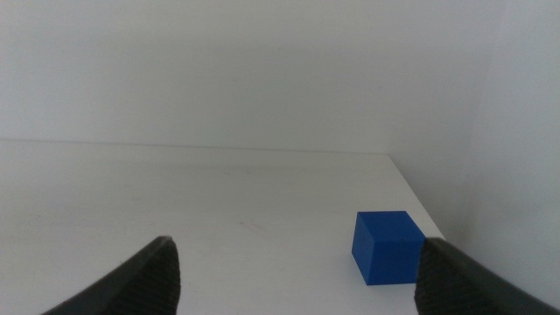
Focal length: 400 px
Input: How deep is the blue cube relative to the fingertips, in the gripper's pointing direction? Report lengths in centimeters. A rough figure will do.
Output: 21 centimeters in the pointing direction.
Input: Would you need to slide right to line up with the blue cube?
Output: Yes
